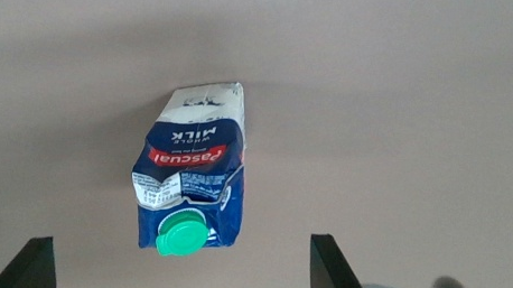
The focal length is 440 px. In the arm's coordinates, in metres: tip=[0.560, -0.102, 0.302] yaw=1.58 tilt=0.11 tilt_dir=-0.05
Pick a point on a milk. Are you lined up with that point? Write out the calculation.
Milk: pixel (192, 173)
Where the gripper would land: (199, 75)
Gap right in the image: about -0.001 m
Gap up in the image: about -0.022 m
Image right, in the arm's axes = (cos(yaw), sin(yaw)) = (cos(1.58), sin(1.58)) = (-0.009, 1.000)
Image up, in the arm's axes = (-sin(yaw), cos(yaw)) = (-1.000, -0.009)
Move = gap right * image right + gap up * image up = -0.001 * (-0.009, 1.000) + (-0.022) * (-1.000, -0.009) = (0.022, -0.001) m
Goal = tip + move = (0.560, -0.102) + (0.022, -0.001) = (0.582, -0.103) m
Distance to move = sqrt(0.022^2 + (-0.001)^2) = 0.022 m
Lined up (within 0.02 m)? 0.022 >= 0.02, so no
